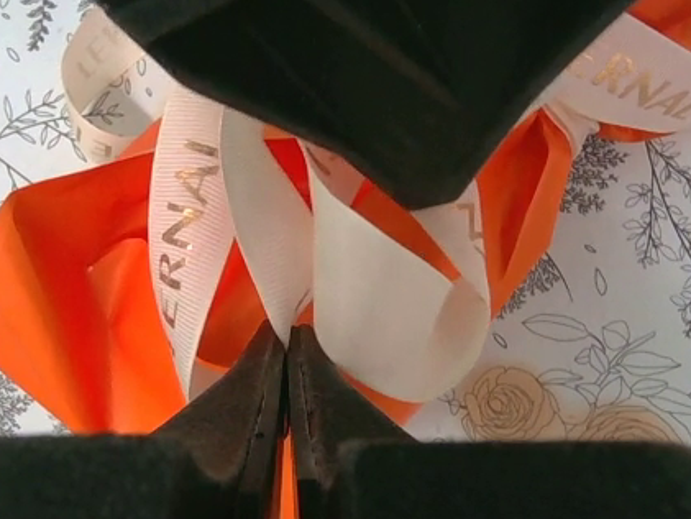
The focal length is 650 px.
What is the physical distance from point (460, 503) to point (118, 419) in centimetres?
15.8

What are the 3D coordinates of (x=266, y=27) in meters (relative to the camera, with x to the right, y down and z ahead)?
(-0.010, -0.029, 0.080)

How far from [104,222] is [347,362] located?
0.074 m

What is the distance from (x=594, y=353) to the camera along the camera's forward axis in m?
0.218

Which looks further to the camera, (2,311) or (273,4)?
(2,311)

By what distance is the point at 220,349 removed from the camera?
0.158m

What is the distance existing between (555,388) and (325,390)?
13.9cm

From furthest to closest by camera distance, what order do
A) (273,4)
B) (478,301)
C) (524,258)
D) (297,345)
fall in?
(524,258), (478,301), (297,345), (273,4)

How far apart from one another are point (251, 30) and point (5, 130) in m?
0.188

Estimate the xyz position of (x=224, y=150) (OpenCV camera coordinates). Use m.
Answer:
(-0.024, -0.022, 0.126)

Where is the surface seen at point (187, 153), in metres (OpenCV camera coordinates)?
(-0.033, -0.022, 0.133)

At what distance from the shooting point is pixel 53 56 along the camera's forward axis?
0.750ft

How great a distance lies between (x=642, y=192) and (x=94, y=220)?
6.75 inches

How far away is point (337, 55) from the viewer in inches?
3.41

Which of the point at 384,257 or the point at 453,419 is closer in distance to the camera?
the point at 384,257

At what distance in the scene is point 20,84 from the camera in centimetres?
22.9

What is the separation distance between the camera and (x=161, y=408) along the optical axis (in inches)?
6.65

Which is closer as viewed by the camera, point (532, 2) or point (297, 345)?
point (532, 2)

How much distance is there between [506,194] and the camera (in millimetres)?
170

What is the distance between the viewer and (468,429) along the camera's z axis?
219 millimetres

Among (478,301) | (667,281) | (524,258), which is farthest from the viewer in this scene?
(667,281)

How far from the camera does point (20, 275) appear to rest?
147 mm
